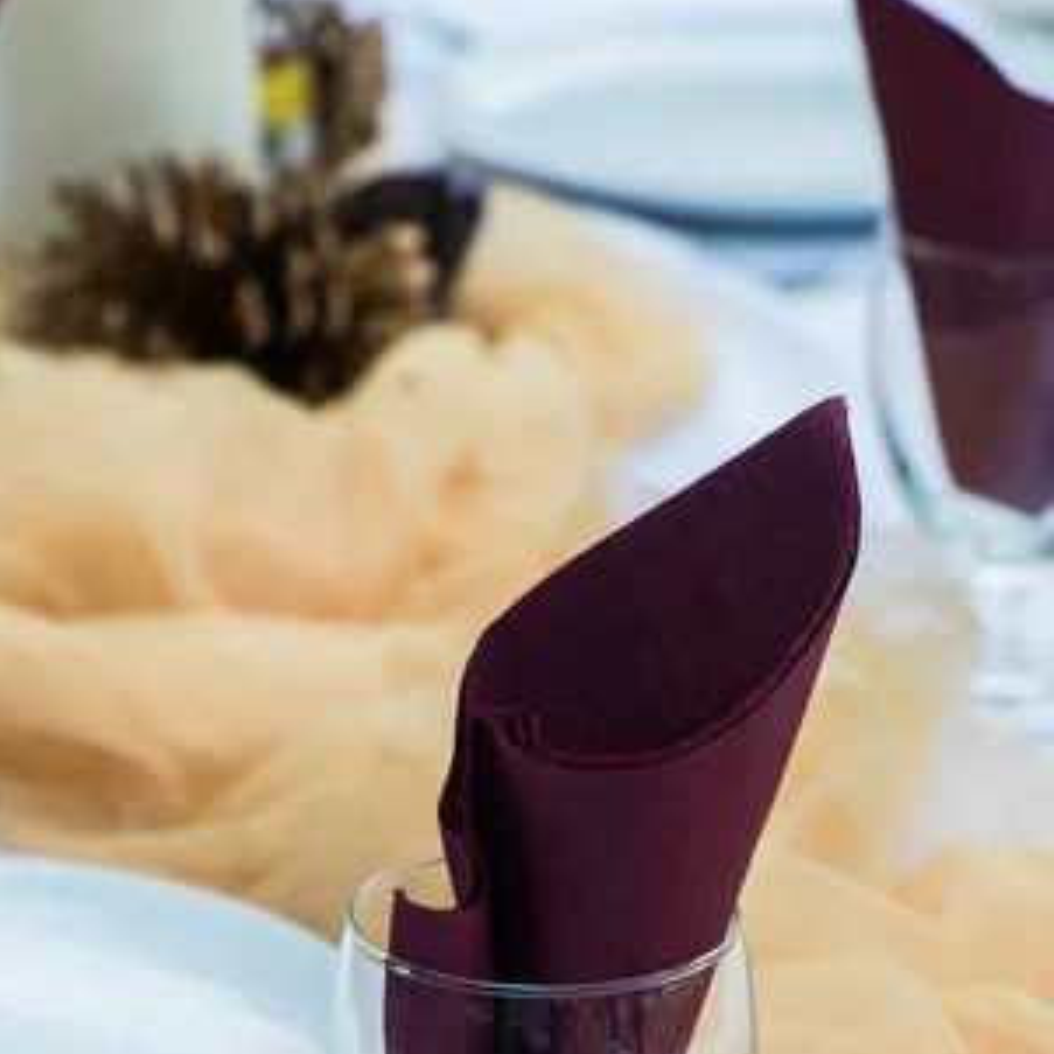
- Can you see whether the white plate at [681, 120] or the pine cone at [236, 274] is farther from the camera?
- The white plate is the more distant one.
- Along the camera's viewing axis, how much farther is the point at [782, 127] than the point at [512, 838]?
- Looks like 0.86 meters.
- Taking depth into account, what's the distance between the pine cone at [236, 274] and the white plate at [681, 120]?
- Straight line: 0.34 meters.
